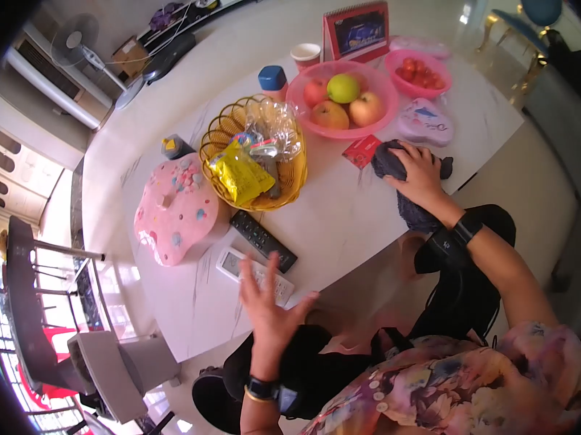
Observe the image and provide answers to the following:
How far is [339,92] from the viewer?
1.193 feet

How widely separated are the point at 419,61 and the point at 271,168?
501 millimetres

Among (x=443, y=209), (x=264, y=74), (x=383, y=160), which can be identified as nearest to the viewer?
(x=443, y=209)

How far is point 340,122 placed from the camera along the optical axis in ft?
1.296

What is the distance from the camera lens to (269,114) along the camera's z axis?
0.368 m

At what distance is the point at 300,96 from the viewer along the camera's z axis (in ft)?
1.416

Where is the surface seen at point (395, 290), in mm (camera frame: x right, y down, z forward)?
(345, 246, 656)

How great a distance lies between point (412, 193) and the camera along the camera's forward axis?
1.127 feet

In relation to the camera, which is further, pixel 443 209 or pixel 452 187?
pixel 452 187

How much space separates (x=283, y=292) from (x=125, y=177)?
0.618m

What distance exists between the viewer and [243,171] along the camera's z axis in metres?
0.376

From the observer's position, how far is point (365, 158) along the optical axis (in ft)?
1.387

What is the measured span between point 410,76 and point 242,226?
0.523 metres

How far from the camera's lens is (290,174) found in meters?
0.423

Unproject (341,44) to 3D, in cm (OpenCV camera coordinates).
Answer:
(11.3, -41.5, 40.4)

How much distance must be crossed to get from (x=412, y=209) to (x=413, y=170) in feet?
0.234

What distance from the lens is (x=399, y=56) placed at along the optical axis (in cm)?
42.3

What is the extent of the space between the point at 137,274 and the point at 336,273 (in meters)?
0.495

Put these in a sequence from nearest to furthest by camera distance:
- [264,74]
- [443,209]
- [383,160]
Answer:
[443,209], [383,160], [264,74]

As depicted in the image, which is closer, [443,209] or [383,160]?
[443,209]

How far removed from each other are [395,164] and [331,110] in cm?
15.9

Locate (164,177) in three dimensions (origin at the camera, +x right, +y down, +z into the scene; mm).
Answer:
(-266, -84, 413)
